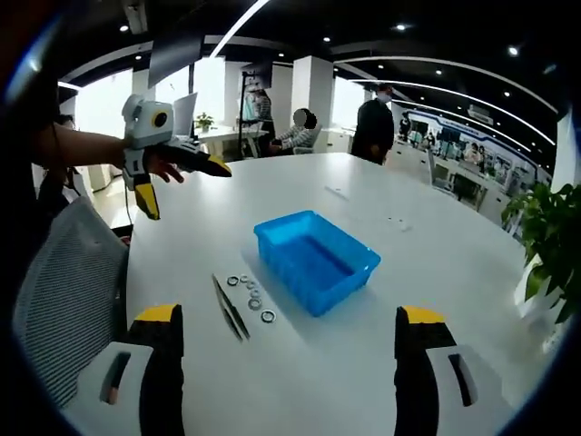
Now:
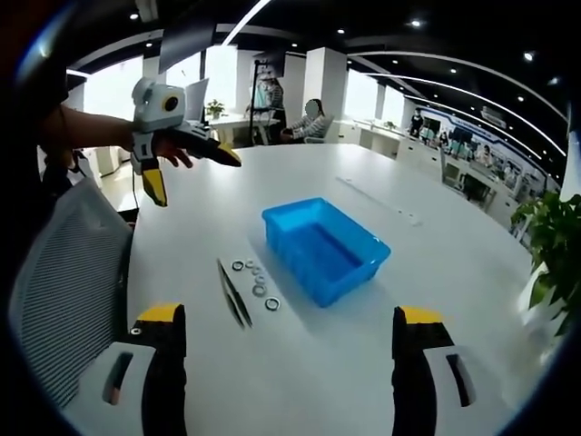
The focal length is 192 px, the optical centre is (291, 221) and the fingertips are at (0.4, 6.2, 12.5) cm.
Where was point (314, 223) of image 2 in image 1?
[306, 236]
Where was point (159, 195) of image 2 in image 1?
[151, 209]
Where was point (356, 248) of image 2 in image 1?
[346, 257]
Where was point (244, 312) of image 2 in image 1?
[241, 325]
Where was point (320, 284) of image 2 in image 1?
[313, 294]
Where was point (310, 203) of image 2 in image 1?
[300, 216]
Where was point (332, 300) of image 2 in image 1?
[325, 309]
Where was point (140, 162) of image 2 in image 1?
[132, 177]
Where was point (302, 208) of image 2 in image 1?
[293, 221]
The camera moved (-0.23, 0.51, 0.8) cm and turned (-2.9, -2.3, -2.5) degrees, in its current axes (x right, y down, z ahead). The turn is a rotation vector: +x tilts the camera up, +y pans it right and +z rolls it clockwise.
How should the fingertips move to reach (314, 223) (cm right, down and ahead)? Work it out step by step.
Same point in image 1: (306, 236)
Lens distortion: small
Without the rotation = (306, 236) rotated by (2.9, 2.3, 2.5) degrees = (313, 227)
Disparity in y = 227 - 223 = 4 px, too small to triangulate
Estimated depth ~ 35.9 cm
Right of the camera = (x - centre x) * depth / focal length = (314 - 291) * 35.9 / 192 = 4.3 cm
Down from the camera = (y - centre y) * depth / focal length = (223 - 221) * 35.9 / 192 = 0.4 cm
Offset = (right, down, depth) - fingertips = (4.3, 0.4, 35.9) - (0.4, 6.2, 12.5) = (3.9, -5.8, 23.4) cm
If I closed now, would that point be between the fingertips? no
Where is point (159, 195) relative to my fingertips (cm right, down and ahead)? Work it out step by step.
Same point in image 1: (151, 209)
Lens distortion: too large to triangulate
Estimated depth ~ 19.9 cm
Right of the camera ~ -16.7 cm
Down from the camera ~ -3.3 cm
Offset = (right, down, depth) - fingertips = (-16.7, -3.3, 19.9) - (0.4, 6.2, 12.5) = (-17.1, -9.5, 7.4) cm
If I closed now, would that point be between the fingertips? no
